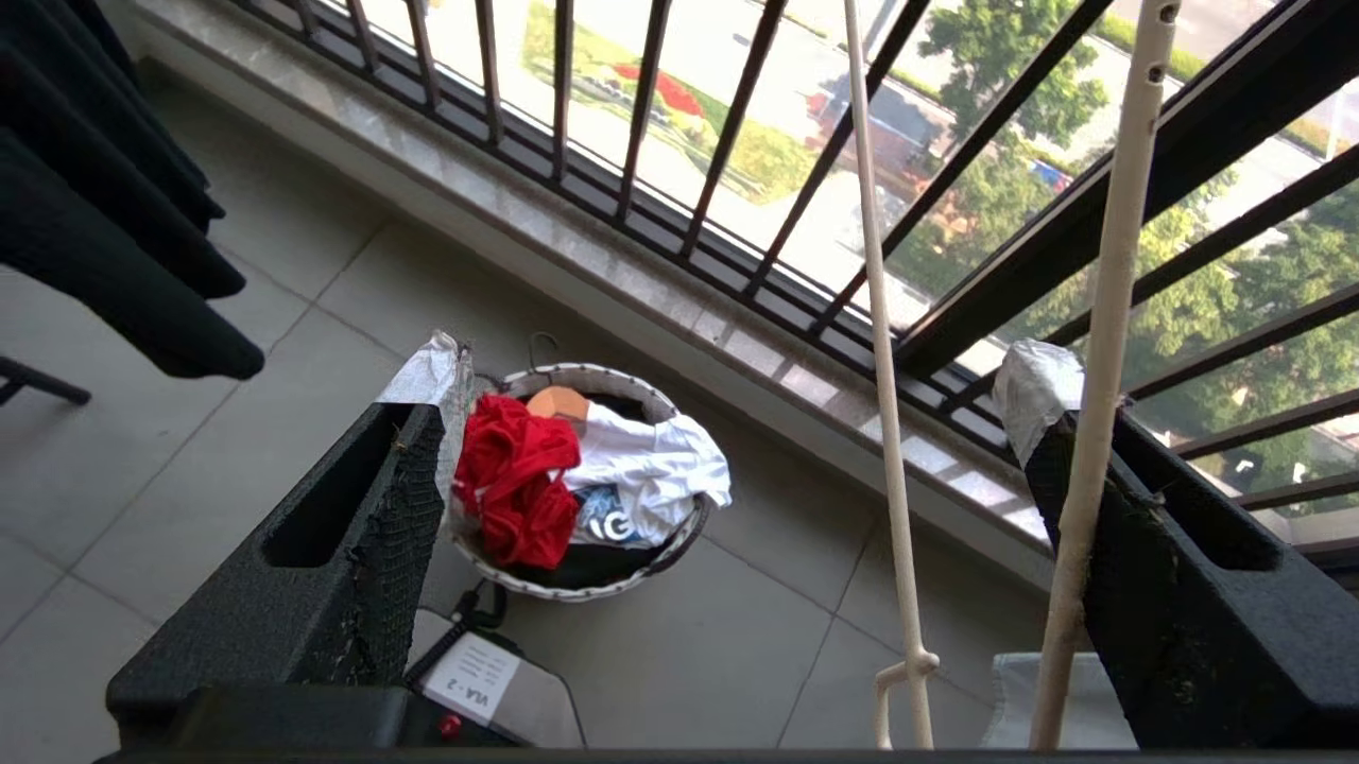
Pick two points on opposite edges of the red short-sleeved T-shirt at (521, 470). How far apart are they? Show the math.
Physical size: about 20.5 cm
Endpoints: (500, 564), (535, 414)
Apparent size = sqrt((535 - 500)^2 + (564 - 414)^2) = 154 px
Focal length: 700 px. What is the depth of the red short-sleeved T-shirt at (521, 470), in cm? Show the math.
Depth = focal length * physical size / apparent size = 700 * 20.5 / 154 = 93.2 cm
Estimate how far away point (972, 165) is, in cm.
77.6
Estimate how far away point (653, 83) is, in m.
0.885
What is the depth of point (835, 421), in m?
1.165
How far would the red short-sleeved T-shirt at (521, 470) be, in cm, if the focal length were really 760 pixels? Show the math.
Depth = focal length * physical size / apparent size = 760 * 20.5 / 154 = 101.2 cm
